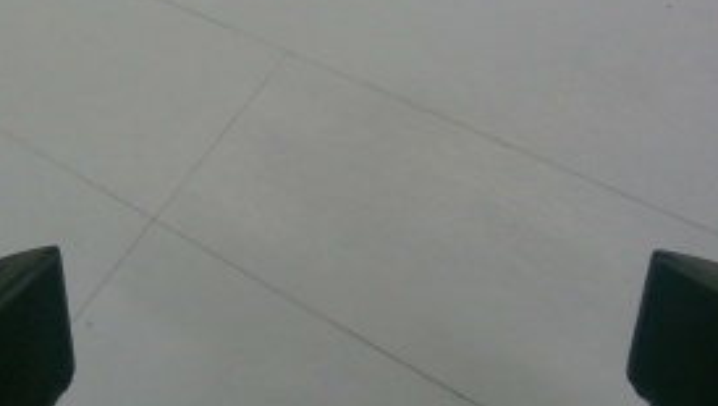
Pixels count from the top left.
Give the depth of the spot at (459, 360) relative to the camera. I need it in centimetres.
roughly 18.3 cm
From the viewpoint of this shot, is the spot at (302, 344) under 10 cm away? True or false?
false
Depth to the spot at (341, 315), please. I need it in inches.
roughly 7.5 in
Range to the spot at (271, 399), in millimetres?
roughly 175 mm
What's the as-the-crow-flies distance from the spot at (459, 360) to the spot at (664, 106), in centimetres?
roughly 13.0 cm
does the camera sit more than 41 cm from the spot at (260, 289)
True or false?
false
